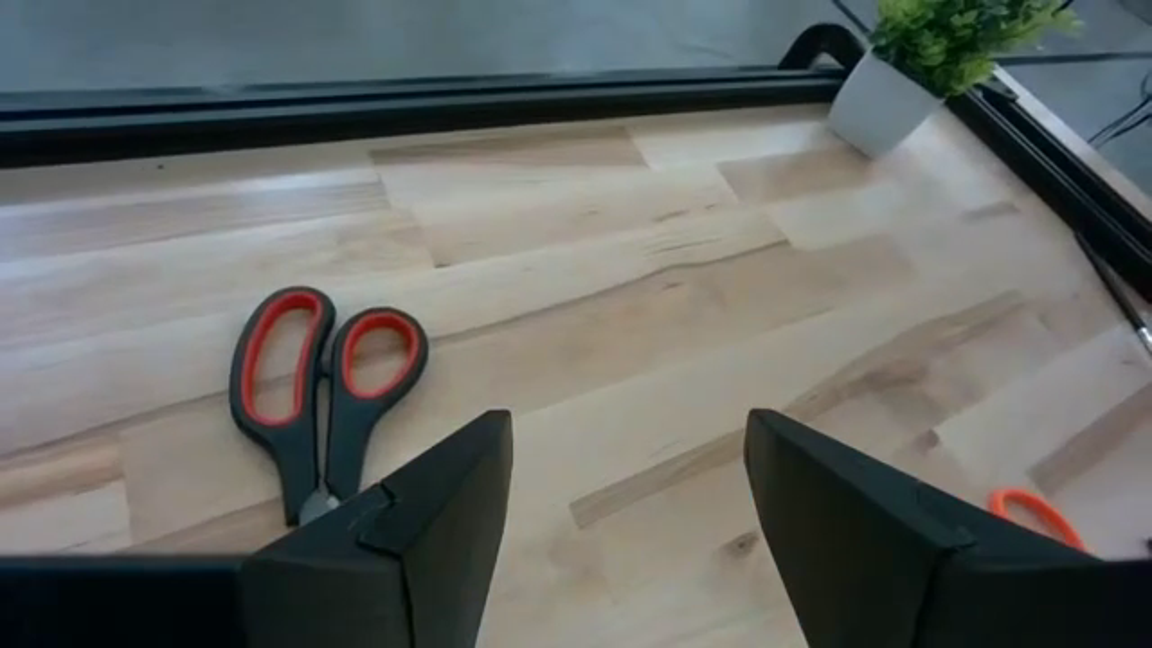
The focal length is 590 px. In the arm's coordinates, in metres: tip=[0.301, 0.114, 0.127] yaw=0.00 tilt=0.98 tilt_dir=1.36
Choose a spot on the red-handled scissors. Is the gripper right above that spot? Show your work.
Red-handled scissors: pixel (344, 425)
Where the gripper would land: (497, 580)
Gap right in the picture ≈ -0.067 m
Gap up in the picture ≈ 0.051 m
Picture right, in the arm's axes = (cos(yaw), sin(yaw)) = (cos(0.00), sin(0.00)) = (1.000, 0.000)
Picture up, in the arm's axes = (-sin(yaw), cos(yaw)) = (0.000, 1.000)
Move = gap right × picture right + gap up × picture up = -0.067 × (1.000, 0.000) + 0.051 × (0.000, 1.000) = (-0.067, 0.051) m
Goal = tip + move = (0.301, 0.114) + (-0.067, 0.051) = (0.234, 0.165) m
Length of the move = √((-0.067)² + 0.051²) = 0.084 m
Lined up (within 0.02 m)? 0.084 ≥ 0.02, so no
